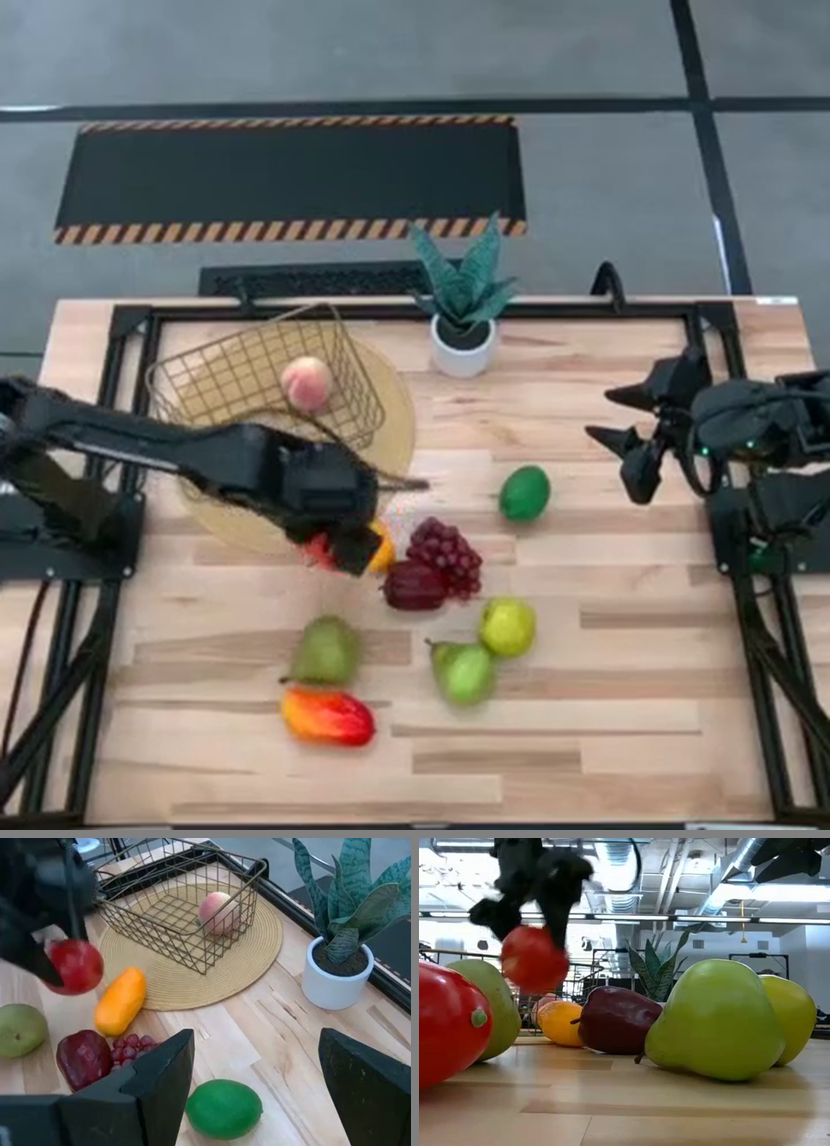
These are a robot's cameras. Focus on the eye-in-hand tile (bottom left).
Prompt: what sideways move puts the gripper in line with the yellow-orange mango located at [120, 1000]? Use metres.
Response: left 0.177 m

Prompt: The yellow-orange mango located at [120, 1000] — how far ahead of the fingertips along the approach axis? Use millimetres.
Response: 289 mm

